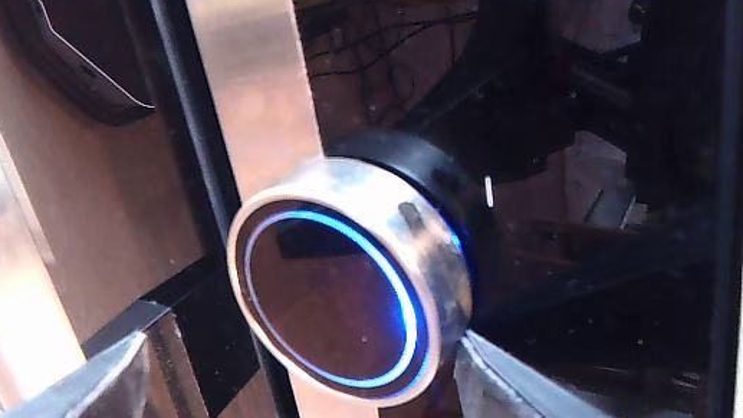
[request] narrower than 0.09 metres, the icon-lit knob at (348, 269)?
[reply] Yes
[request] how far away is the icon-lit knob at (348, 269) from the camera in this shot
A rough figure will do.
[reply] 0.12 metres
